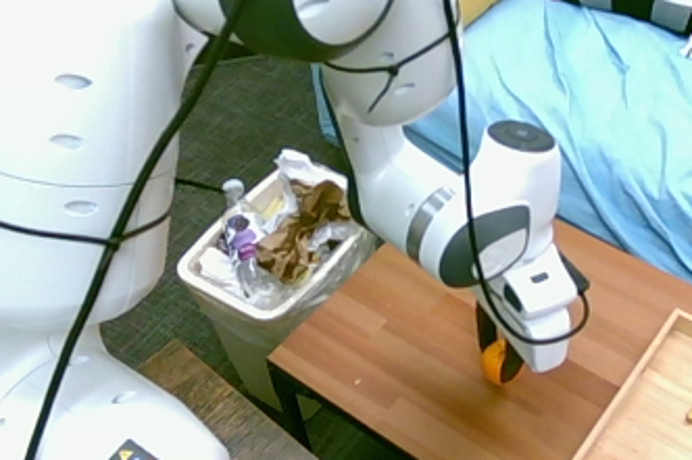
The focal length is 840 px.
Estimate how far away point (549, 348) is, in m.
0.897
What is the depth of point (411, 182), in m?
0.811
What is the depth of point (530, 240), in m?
0.809
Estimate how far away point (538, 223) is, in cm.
80.8
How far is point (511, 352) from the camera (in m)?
0.986
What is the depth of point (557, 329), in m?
0.889
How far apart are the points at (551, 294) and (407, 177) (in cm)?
19.6
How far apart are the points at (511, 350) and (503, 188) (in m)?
0.266
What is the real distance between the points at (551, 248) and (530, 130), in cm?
14.0
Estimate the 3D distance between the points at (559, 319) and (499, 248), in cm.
15.5
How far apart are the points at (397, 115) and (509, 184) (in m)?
0.217
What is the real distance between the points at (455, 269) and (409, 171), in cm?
11.1
